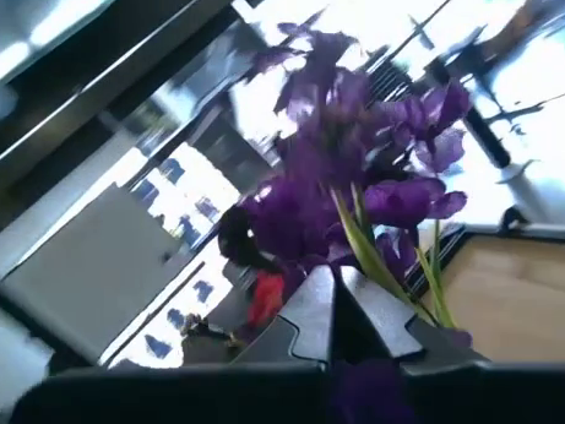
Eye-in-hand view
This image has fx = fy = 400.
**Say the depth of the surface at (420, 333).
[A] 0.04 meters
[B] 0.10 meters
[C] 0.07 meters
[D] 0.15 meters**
C

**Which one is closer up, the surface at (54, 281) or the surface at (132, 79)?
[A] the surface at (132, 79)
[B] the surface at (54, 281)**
B

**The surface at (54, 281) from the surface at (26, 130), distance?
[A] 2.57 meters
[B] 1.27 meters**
B

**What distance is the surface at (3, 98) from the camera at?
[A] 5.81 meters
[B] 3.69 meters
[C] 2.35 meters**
C

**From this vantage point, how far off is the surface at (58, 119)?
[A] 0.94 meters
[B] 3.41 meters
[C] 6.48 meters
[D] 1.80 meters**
B

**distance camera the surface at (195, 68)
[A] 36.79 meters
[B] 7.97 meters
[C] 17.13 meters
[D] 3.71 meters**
D

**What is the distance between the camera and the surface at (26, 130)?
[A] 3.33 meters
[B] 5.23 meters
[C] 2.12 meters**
A

